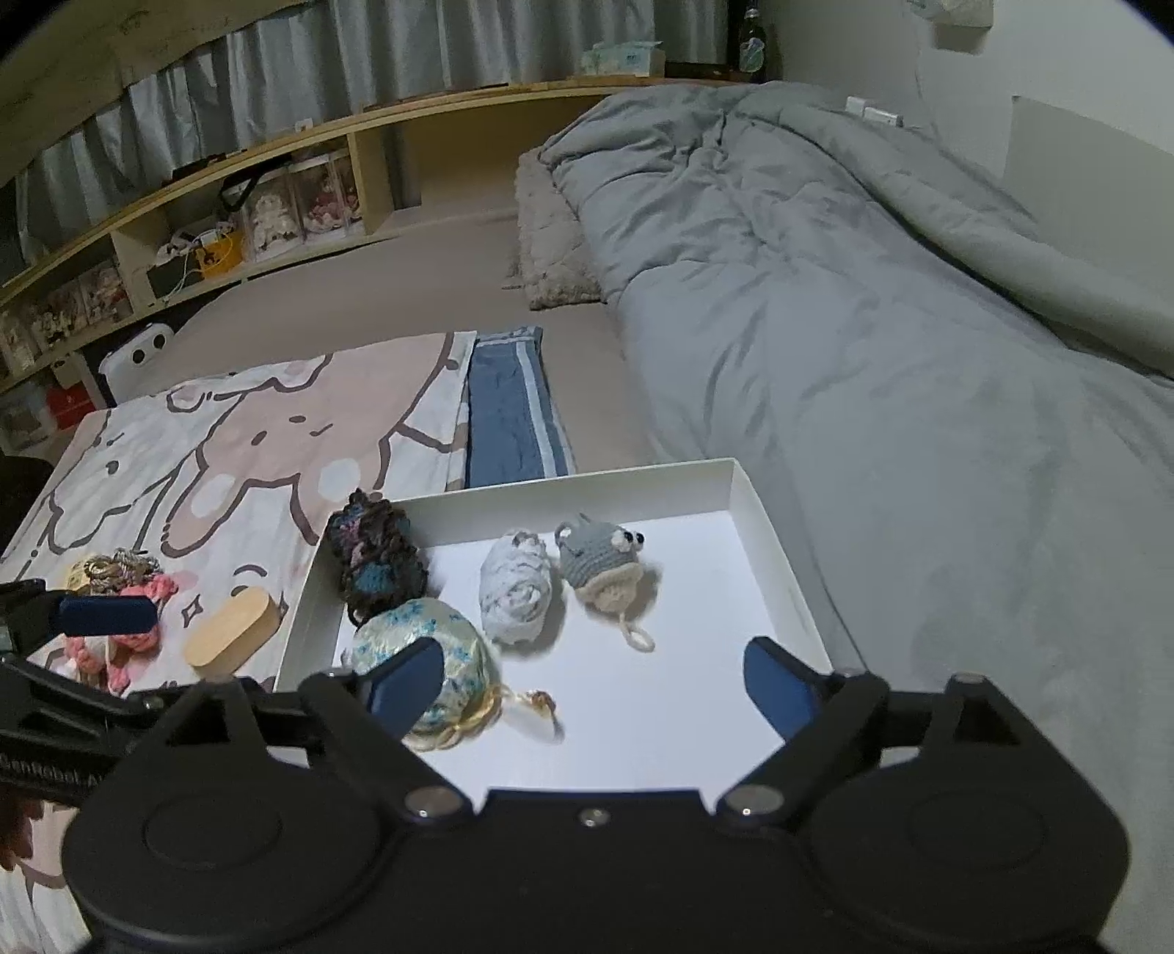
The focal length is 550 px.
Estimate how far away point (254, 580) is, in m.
0.40
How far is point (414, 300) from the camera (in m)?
0.82
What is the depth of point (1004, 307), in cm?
41.2
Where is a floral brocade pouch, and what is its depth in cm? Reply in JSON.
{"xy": [470, 661], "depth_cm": 30.5}
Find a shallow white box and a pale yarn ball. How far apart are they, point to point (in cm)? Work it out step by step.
Shallow white box: at (764, 529), depth ≈ 35.3 cm
Pale yarn ball: at (518, 595), depth ≈ 32.9 cm
Difference in the image plane ≈ 16.5 cm
Depth difference = 35.3 - 32.9 = 2.4 cm
Total distance = √(difference in the image plane² + depth difference²) = √(16.5² + 2.4²) = 16.7 cm
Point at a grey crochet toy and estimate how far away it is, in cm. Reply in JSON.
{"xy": [599, 562], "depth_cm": 33.8}
